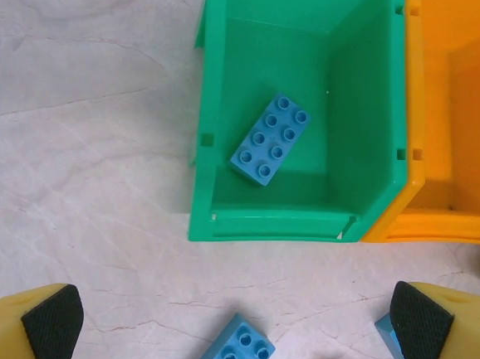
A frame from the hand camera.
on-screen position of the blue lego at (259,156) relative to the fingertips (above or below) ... above
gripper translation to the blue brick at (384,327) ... 12 cm right, 14 cm down, 11 cm forward
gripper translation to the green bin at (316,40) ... 7 cm right, 6 cm up, 22 cm forward
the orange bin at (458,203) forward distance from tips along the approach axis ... 17 cm
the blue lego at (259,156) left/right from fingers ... 2 cm right
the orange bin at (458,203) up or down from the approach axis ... down
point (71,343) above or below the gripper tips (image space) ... below
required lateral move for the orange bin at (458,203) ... right
